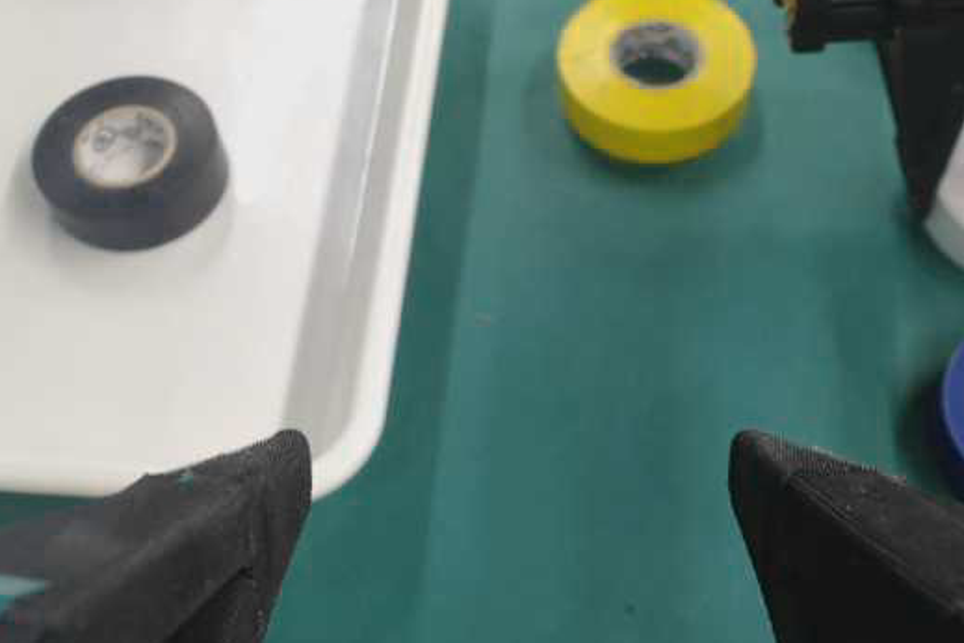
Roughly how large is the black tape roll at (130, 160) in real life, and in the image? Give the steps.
Actual span ≈ 6.4 cm
Opposite edges: (51, 203), (212, 123)
Span in pixels = √((212 - 51)² + (203 - 123)²) = 180 px
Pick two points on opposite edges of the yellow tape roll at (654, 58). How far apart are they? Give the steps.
Actual span ≈ 7.3 cm
Opposite edges: (560, 73), (755, 73)
Span in pixels = 755 - 560 = 195 px
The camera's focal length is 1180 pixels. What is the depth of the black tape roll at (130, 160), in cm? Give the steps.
Distance = focal length · actual span / span in pixels = 1180 · 6.4 / 180 = 42.0 cm
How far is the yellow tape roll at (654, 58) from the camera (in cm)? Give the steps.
Distance = focal length · actual span / span in pixels = 1180 · 7.3 / 195 = 44.2 cm
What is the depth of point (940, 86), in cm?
37.0
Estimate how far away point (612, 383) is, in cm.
40.5
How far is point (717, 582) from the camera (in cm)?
37.1
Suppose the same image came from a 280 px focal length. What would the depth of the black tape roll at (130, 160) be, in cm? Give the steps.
Distance = focal length · actual span / span in pixels = 280 · 6.4 / 180 = 10.0 cm
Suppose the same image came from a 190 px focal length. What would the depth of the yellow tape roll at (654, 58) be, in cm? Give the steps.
Distance = focal length · actual span / span in pixels = 190 · 7.3 / 195 = 7.1 cm
